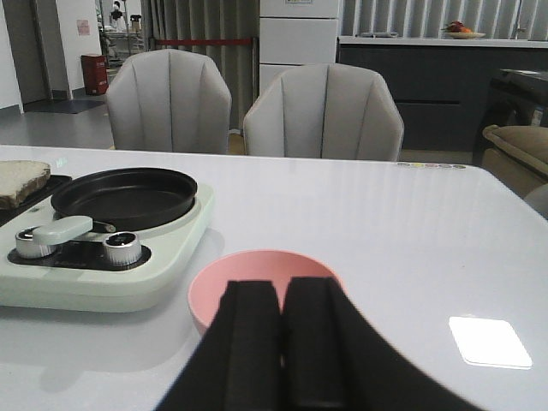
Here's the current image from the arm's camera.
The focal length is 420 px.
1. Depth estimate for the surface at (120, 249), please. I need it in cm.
37.8
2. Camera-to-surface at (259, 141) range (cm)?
128.0
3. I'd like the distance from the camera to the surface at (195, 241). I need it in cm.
46.9
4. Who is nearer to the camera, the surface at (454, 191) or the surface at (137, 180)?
surface at (137, 180)
